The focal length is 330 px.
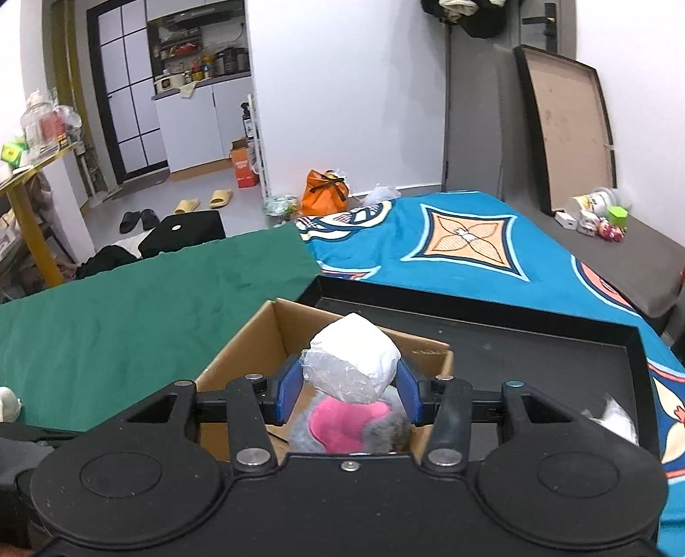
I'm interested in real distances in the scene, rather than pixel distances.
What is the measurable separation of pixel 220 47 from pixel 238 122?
794 millimetres

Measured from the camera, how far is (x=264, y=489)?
1.86 inches

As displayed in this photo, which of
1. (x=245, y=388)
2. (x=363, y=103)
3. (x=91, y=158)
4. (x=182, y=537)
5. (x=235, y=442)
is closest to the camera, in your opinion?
(x=182, y=537)

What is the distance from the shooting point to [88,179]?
215.6 centimetres

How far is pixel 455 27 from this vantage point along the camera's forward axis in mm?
1086

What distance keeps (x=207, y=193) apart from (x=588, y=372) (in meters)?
2.145

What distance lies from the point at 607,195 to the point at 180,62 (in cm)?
294.8

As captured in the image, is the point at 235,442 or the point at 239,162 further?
the point at 239,162

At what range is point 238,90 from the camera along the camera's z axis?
202.4 centimetres

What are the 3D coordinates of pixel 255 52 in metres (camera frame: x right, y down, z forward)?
(-0.357, -0.913, 1.057)

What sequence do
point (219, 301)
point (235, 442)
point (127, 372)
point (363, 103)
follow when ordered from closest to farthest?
point (235, 442) → point (127, 372) → point (219, 301) → point (363, 103)

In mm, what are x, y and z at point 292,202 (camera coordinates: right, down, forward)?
(-212, -322, 1354)

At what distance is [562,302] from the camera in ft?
1.155

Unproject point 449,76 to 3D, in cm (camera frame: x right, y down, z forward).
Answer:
(50.3, -96.8, 128.2)

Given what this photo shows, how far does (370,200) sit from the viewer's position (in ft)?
4.414

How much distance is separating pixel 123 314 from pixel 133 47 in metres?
2.908

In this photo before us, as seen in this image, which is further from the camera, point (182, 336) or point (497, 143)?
point (497, 143)

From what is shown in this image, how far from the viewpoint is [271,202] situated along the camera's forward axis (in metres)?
1.350

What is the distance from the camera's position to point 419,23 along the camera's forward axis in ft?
3.628

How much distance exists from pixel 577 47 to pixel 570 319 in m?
0.909

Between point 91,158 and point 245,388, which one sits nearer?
point 245,388

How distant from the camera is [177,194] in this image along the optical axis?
6.700 ft

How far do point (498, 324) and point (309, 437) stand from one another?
244 millimetres
